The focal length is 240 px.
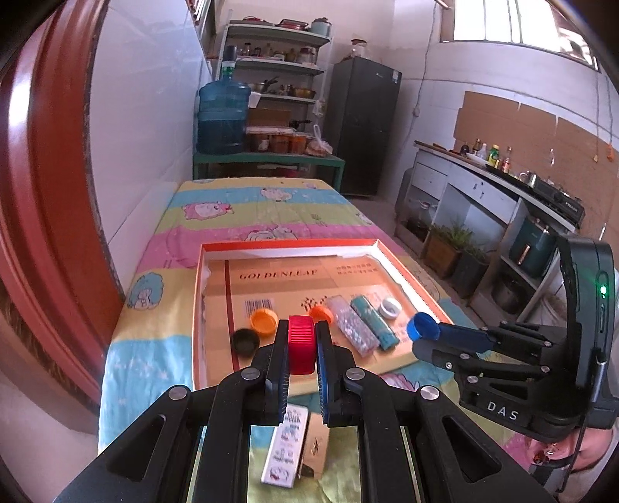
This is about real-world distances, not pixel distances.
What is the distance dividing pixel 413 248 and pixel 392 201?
1.006 m

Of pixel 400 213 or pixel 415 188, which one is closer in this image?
pixel 415 188

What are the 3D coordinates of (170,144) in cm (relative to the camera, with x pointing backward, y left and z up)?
(-51.9, 36.8, 33.3)

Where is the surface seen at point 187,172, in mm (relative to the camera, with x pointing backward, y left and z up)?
(-850, 484, 384)

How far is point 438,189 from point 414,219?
0.369 meters

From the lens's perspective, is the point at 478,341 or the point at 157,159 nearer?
the point at 478,341

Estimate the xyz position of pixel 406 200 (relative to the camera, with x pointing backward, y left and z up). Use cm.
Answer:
(-163.1, -75.4, 48.3)

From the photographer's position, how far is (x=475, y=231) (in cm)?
131.1

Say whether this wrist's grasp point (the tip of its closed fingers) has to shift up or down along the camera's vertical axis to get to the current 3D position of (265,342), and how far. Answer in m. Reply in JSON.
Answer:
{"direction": "down", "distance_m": 0.047}

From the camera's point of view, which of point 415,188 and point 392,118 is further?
point 392,118

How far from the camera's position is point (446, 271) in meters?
1.311

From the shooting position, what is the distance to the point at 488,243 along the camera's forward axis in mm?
1175

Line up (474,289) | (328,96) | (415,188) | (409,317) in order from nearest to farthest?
(409,317) < (474,289) < (415,188) < (328,96)

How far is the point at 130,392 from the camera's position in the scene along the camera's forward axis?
16.0 cm

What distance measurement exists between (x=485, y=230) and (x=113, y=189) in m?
1.760

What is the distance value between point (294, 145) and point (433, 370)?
125.3 cm

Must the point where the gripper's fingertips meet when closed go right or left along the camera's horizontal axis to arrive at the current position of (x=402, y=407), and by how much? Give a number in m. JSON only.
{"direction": "right", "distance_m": 0.032}

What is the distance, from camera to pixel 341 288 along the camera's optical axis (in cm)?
33.3

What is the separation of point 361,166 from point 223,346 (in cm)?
239.1

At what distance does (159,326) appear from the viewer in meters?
0.234

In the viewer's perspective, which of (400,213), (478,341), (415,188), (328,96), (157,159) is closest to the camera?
(478,341)

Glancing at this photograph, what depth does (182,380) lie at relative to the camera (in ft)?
0.615

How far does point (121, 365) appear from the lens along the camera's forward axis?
179mm

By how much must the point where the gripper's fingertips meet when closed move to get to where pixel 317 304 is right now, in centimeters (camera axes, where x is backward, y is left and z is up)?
(-16.9, -1.5, -1.4)

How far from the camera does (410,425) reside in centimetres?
6.1

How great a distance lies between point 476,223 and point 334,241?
4.867 ft

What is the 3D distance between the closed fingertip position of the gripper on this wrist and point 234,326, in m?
0.145
